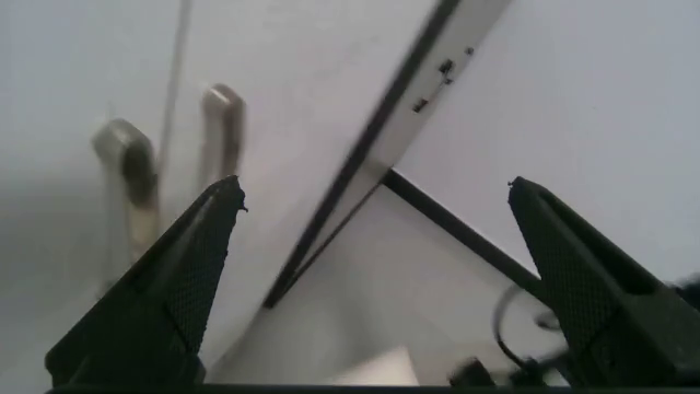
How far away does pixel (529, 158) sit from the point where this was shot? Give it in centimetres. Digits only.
109.2
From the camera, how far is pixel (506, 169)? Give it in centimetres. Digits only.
108.7
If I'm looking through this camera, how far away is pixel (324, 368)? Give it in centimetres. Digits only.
83.8
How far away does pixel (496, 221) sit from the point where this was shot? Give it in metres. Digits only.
1.109
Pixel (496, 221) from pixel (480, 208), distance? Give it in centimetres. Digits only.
6.3
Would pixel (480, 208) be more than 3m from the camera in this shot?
no
